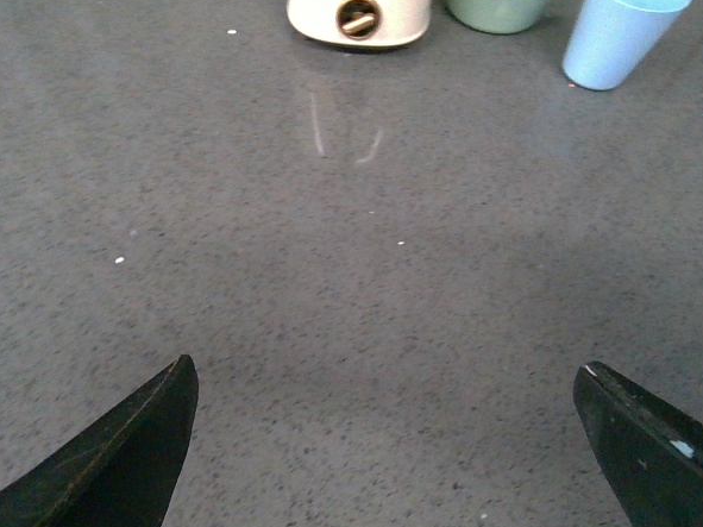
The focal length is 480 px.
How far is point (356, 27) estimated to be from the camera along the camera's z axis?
1.362 ft

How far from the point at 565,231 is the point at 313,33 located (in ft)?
0.919

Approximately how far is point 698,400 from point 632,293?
3.02 inches

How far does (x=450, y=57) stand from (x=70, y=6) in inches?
14.92

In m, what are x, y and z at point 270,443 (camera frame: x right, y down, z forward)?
(-0.044, 0.099, 0.257)

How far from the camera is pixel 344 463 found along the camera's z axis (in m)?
0.253

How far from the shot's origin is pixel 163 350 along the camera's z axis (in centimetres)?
28.3

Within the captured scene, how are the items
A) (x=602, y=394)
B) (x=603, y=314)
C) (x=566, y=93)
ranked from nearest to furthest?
(x=602, y=394) → (x=603, y=314) → (x=566, y=93)

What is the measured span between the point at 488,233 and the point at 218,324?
20.1 cm

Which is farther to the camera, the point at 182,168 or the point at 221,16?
the point at 221,16

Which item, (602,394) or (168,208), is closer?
(602,394)

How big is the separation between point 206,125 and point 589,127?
332mm

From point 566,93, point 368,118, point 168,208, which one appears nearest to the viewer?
point 168,208

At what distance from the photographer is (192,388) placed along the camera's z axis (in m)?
0.098

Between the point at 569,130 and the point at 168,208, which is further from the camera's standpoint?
the point at 569,130

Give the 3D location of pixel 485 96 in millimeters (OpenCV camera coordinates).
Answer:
(122, -151, 437)

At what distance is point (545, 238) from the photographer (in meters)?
0.353

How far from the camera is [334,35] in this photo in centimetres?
42.8

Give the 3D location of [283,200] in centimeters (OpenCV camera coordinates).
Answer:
(-5.1, -4.7, 35.4)

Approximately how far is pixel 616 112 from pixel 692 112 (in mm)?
74

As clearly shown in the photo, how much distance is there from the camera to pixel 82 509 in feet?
0.203

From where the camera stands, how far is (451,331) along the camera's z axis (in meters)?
0.303

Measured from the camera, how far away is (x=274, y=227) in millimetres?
340
